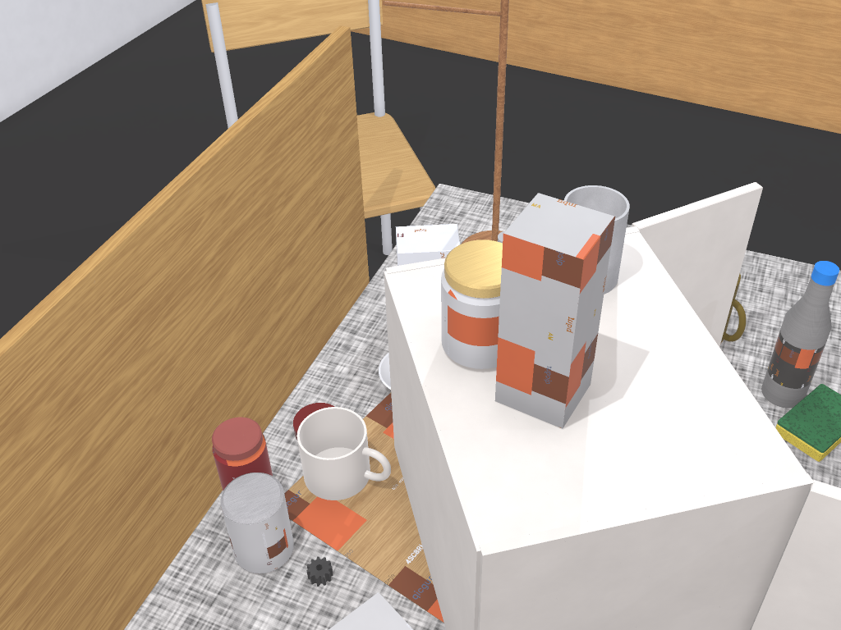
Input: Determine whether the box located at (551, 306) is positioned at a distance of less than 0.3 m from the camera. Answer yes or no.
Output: no
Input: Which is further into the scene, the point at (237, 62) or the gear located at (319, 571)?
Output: the point at (237, 62)
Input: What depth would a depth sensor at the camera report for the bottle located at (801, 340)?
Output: 1.23 m
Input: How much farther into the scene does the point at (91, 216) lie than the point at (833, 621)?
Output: 1.99 m
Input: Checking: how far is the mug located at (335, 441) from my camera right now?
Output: 1.26 m
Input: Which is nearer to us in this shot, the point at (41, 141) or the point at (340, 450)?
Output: the point at (340, 450)
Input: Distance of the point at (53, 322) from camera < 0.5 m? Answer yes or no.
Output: no
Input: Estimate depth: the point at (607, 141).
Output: 3.17 m
